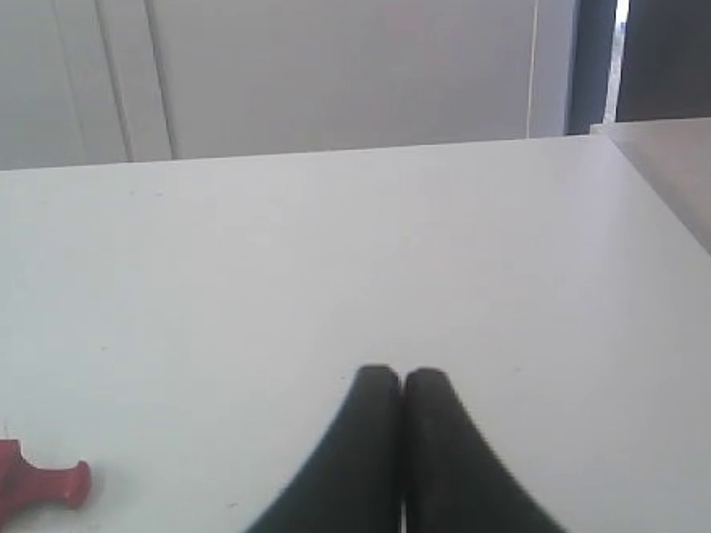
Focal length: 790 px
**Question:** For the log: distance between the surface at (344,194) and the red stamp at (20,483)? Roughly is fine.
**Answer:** The Euclidean distance from the surface at (344,194) to the red stamp at (20,483) measures 0.35 m.

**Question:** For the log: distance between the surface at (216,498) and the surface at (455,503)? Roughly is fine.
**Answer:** The Euclidean distance from the surface at (216,498) to the surface at (455,503) measures 0.35 m.

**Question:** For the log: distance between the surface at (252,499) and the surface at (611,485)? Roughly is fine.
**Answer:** The Euclidean distance from the surface at (252,499) to the surface at (611,485) measures 0.18 m.

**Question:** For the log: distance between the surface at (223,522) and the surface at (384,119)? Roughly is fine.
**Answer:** The Euclidean distance from the surface at (223,522) to the surface at (384,119) measures 0.68 m.

